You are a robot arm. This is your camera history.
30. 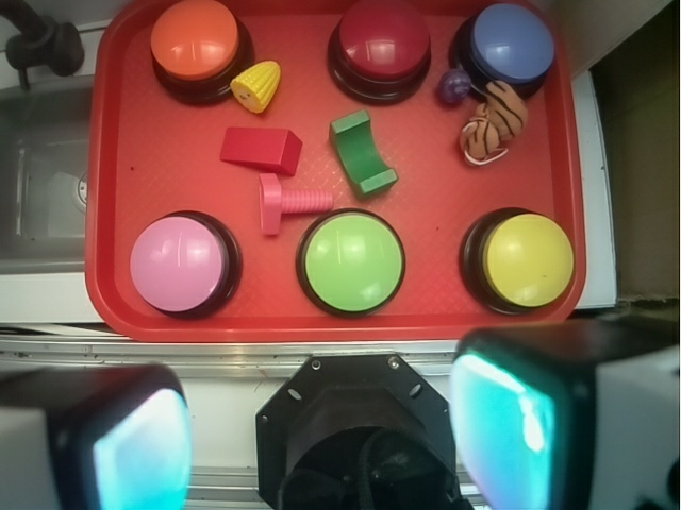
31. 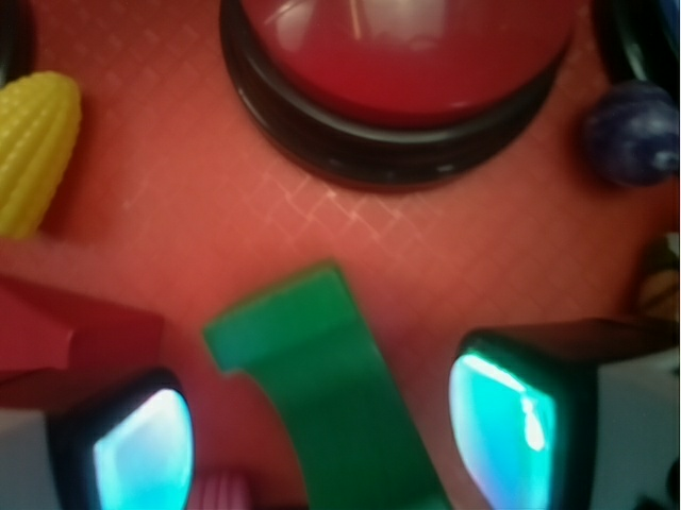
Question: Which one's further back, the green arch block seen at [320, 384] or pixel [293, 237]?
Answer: Pixel [293, 237]

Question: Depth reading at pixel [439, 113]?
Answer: ~0.065 meters

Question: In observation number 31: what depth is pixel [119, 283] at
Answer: ~0.096 meters

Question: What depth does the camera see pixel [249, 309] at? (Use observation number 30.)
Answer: ~0.290 meters

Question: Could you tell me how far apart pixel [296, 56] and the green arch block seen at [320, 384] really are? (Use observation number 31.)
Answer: ~0.063 meters

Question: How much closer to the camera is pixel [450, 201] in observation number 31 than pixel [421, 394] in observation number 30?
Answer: 0.179 meters

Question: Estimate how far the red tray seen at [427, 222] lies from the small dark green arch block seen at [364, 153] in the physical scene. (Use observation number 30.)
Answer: ~0.077 meters

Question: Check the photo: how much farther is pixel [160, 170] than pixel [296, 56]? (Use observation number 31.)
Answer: ~0.031 meters

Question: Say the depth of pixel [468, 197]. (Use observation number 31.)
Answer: ~0.093 meters

